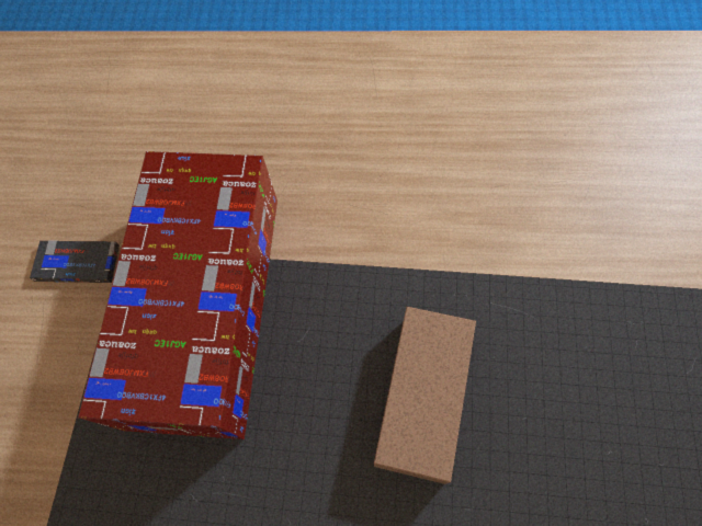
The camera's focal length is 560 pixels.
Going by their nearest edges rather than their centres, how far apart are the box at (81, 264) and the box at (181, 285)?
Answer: ~4.5 centimeters
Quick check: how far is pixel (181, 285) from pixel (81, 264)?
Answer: ~16.0 centimeters
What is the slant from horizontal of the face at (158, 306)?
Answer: ~0 deg
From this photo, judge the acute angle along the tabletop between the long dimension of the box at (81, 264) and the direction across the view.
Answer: ~2 deg
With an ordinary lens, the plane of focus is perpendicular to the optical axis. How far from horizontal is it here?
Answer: ~23 deg
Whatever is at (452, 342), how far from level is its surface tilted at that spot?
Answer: ~0 deg
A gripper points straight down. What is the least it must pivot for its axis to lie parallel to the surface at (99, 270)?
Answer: ~90 deg
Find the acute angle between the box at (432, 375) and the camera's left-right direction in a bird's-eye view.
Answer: ~77 deg
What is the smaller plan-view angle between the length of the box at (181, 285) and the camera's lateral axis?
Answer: ~86 deg
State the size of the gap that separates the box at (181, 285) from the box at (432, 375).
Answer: ~11.5 centimeters
